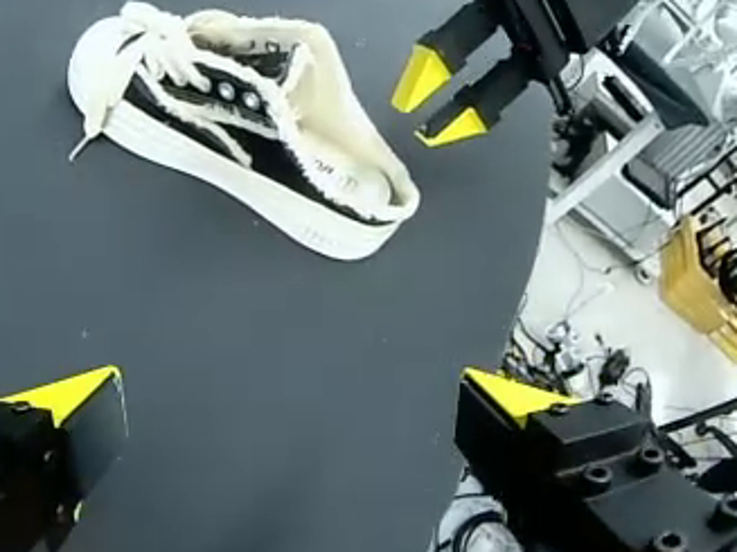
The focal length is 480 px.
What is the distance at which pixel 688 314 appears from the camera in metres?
1.935

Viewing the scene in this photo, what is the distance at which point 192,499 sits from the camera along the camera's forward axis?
0.218 meters

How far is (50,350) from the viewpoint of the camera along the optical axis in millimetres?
212

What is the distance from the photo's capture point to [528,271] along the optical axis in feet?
1.316

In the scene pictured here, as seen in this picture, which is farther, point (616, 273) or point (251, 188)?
point (616, 273)

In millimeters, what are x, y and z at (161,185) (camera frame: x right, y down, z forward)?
(-134, -57, 284)

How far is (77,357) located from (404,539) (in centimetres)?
21.5

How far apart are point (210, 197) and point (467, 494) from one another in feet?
3.137

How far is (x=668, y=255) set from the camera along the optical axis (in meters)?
1.957

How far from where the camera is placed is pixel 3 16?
272mm

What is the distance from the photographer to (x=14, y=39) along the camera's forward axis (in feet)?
0.886

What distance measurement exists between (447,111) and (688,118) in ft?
4.342

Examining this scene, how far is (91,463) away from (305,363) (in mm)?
188

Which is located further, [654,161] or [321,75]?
[654,161]

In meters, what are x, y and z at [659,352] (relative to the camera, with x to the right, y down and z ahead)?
(1.263, 0.369, 1.769)

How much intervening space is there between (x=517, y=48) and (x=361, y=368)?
0.223 metres

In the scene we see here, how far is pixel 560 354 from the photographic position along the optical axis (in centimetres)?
143.0

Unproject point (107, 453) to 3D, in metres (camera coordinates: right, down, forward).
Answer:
(-0.064, 0.048, 0.103)

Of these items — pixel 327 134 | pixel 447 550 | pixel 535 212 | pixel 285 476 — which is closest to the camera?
pixel 285 476

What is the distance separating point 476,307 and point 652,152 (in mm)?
1746

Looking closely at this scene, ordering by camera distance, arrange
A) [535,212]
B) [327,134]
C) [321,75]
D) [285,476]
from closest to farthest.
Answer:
[285,476] → [321,75] → [327,134] → [535,212]

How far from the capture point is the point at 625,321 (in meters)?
1.731

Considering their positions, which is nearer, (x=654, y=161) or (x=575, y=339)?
(x=575, y=339)
